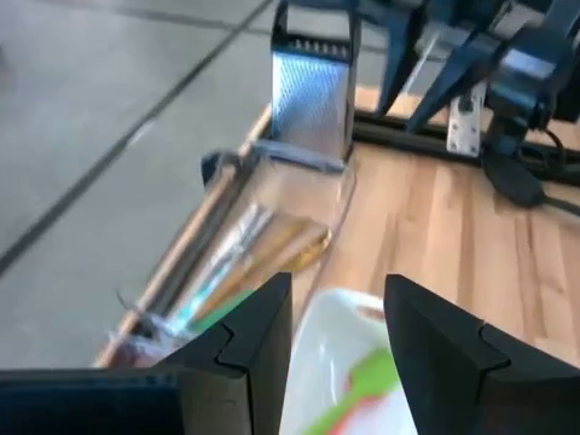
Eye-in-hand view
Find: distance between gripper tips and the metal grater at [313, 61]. approximately 17.5 inches
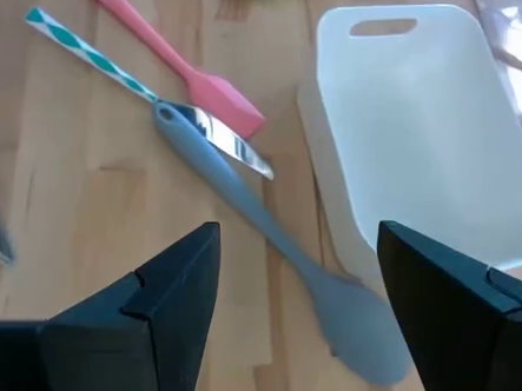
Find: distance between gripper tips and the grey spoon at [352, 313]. approximately 8.0 inches
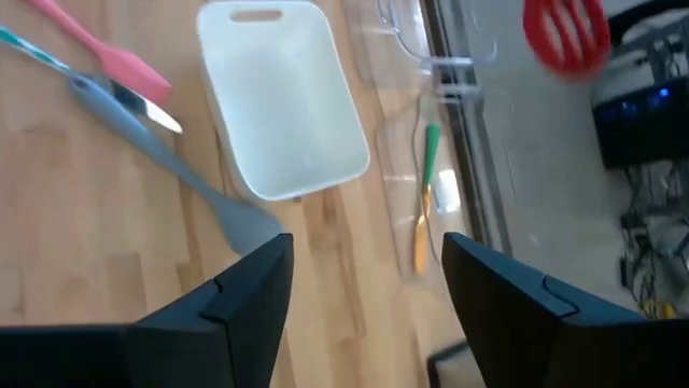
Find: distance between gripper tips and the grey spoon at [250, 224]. approximately 11.9 inches
